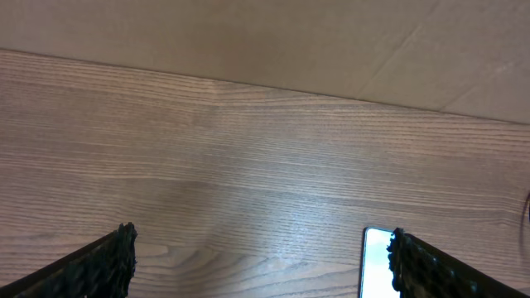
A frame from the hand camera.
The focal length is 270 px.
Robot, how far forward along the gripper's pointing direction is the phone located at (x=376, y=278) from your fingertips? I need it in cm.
Around 17.7 cm to go.
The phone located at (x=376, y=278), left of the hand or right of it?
Right, that's it.
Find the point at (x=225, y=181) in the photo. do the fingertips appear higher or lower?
In the photo, the fingertips appear lower than the point at (x=225, y=181).
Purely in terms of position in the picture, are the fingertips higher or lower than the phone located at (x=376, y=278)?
The fingertips are higher in the picture.
